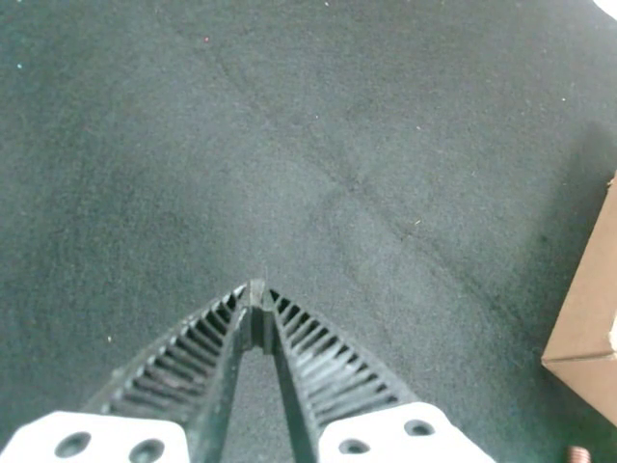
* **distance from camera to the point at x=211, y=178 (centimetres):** 18.5
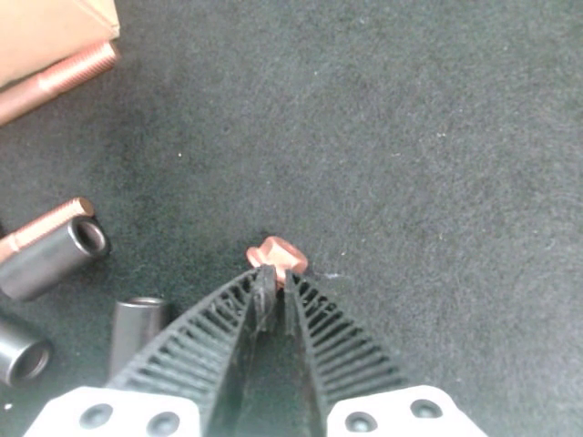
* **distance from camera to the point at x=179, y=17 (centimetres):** 16.1
